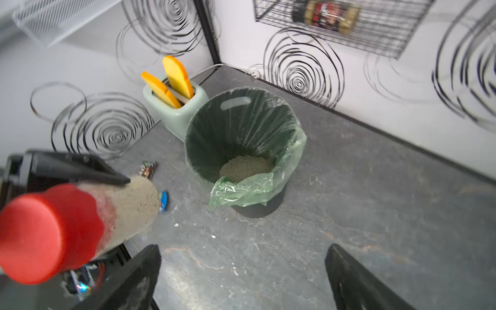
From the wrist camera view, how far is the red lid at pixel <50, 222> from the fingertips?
I estimate 5.5 in.

